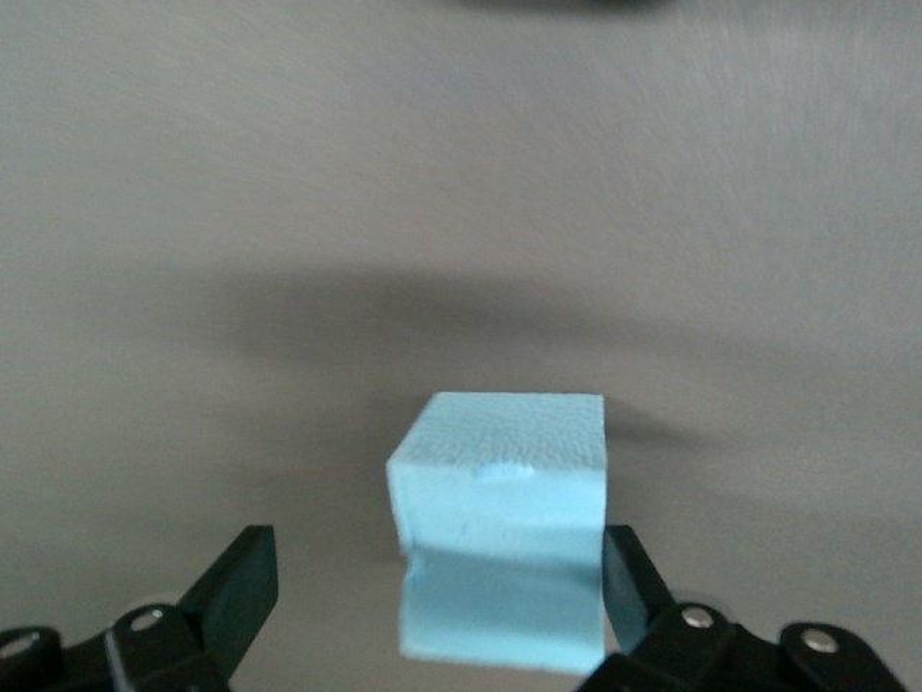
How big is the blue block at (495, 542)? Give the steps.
Physical span ≈ 8.0 cm
Endpoints: (494, 664), (497, 394)
Span in pixels = √((497 − 494)² + (664 − 394)²) = 270 px
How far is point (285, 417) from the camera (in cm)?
21.2
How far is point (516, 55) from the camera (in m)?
0.170
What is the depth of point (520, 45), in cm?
16.9
